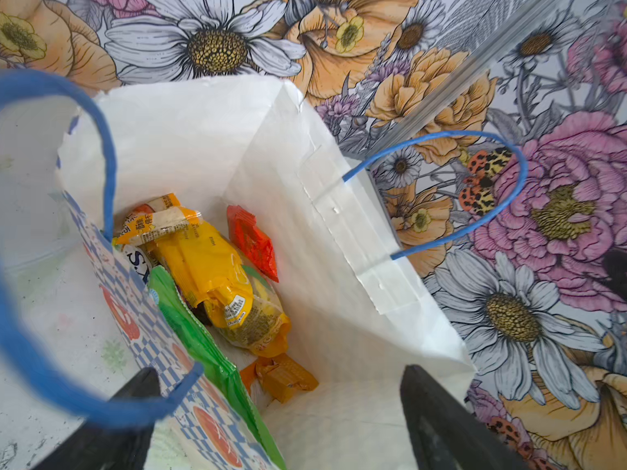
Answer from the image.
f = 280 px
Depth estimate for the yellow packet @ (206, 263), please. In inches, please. about 10.6 inches
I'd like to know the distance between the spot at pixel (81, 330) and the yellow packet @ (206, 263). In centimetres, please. about 18.1 centimetres
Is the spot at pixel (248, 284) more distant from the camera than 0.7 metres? no
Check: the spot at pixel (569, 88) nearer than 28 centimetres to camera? no
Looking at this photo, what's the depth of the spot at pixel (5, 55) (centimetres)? about 36.3 centimetres
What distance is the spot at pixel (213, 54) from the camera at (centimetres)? about 47.4 centimetres
